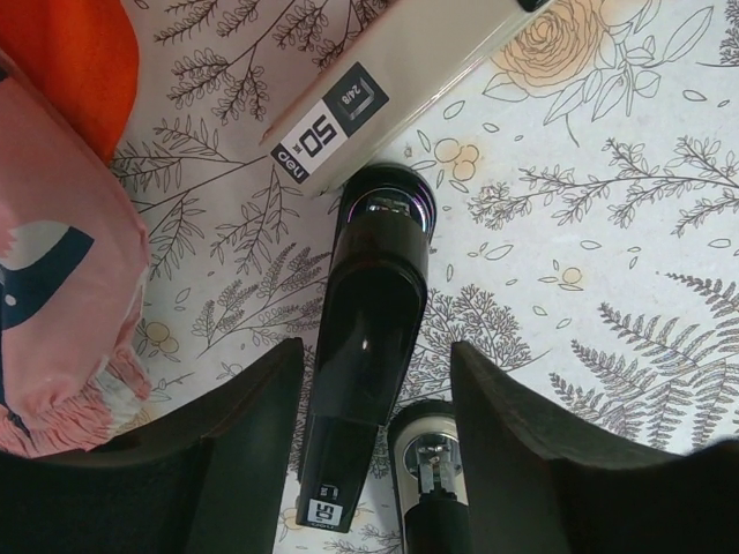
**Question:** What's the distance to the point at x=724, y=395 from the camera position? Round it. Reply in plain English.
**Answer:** Looking through the camera, the point at x=724, y=395 is about 22 centimeters away.

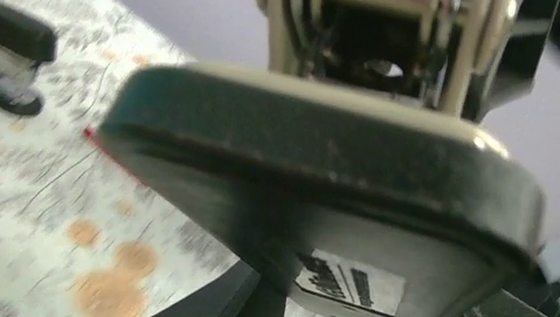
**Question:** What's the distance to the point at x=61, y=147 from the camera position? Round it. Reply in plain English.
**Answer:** Looking through the camera, the point at x=61, y=147 is about 42 centimeters away.

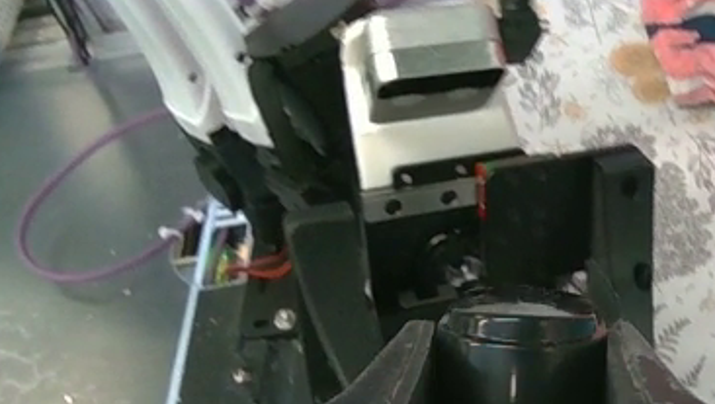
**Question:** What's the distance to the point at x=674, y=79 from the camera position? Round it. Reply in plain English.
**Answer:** Looking through the camera, the point at x=674, y=79 is about 63 centimeters away.

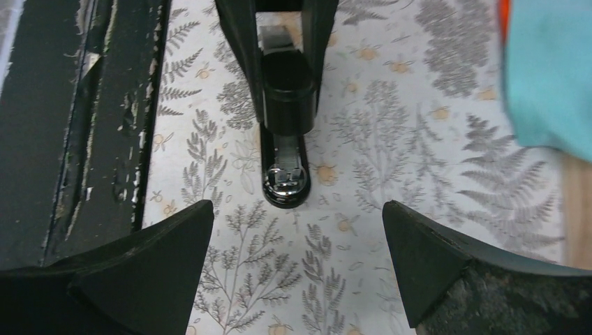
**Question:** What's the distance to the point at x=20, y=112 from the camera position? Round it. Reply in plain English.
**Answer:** Looking through the camera, the point at x=20, y=112 is about 25 centimeters away.

